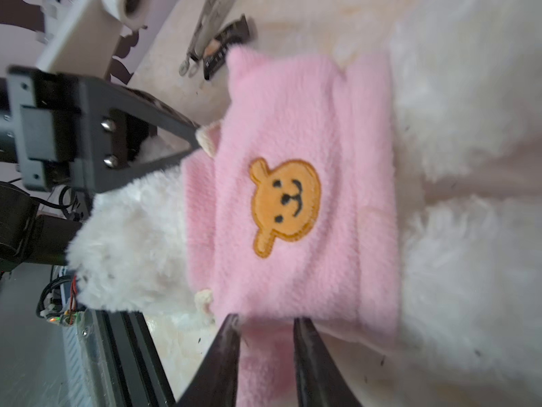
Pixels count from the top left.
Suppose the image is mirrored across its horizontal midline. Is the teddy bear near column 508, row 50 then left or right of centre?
right
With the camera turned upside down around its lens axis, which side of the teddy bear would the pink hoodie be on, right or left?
right
